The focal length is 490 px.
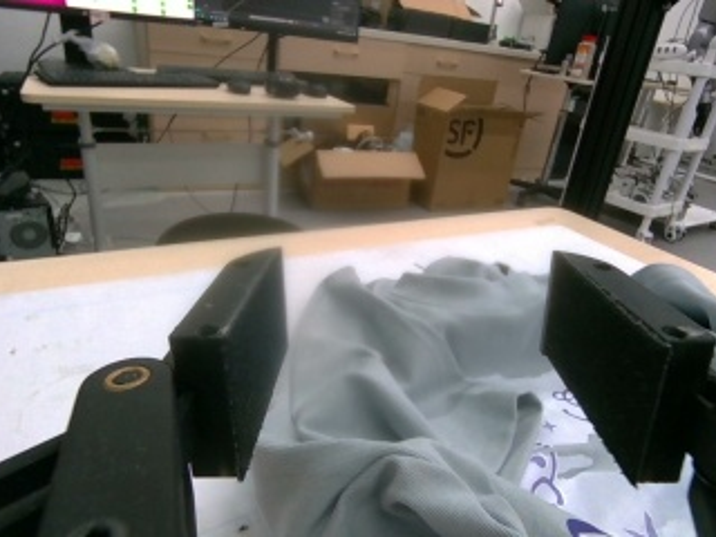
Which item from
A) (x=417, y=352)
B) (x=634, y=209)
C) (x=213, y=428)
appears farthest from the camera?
(x=634, y=209)

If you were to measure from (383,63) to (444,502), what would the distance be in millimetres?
2745

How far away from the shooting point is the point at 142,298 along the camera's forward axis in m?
0.309

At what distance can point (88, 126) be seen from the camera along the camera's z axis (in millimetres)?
1445

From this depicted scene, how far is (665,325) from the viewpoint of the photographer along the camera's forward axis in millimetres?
69

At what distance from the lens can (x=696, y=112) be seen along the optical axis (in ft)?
8.462

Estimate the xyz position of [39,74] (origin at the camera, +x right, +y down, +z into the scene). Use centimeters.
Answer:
(-78.2, -47.5, 120.3)

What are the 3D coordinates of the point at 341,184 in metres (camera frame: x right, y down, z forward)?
(-0.077, -0.394, 2.293)

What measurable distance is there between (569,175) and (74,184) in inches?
86.67

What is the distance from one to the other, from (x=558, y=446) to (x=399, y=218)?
220.5cm

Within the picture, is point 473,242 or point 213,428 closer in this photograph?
point 213,428

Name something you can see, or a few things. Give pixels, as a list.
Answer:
- shirt (397, 370)

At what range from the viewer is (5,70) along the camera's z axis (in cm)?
246.7

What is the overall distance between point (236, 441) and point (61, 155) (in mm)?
2776

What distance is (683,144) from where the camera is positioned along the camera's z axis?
2.358 meters

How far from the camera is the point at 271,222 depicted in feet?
3.509

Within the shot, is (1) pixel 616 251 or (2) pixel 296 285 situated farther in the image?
(1) pixel 616 251

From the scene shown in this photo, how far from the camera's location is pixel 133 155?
1586 millimetres
